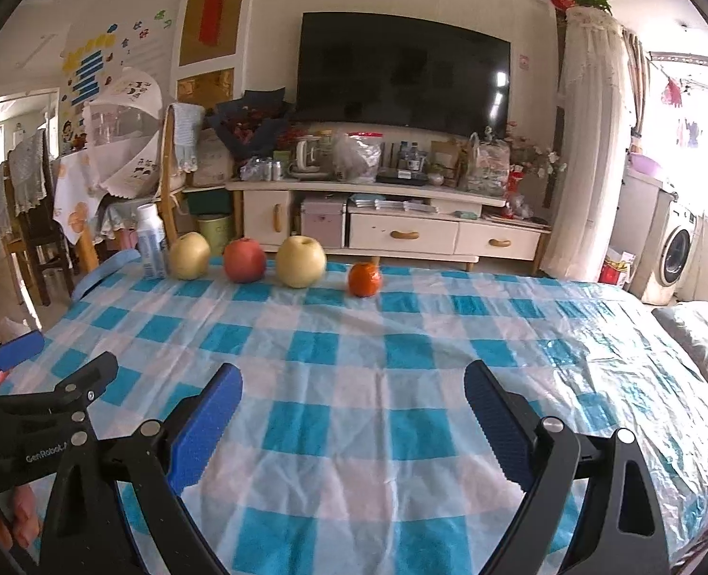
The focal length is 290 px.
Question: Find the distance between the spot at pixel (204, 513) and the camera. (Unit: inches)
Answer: 5.9 inches.

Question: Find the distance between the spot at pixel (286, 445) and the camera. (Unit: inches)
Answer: 8.6 inches.

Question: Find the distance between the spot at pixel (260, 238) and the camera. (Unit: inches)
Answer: 57.6 inches.

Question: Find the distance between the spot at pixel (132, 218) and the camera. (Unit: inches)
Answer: 46.6 inches.

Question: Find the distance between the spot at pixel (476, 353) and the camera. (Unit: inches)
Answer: 13.1 inches.

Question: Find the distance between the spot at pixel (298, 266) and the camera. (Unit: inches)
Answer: 16.7 inches.

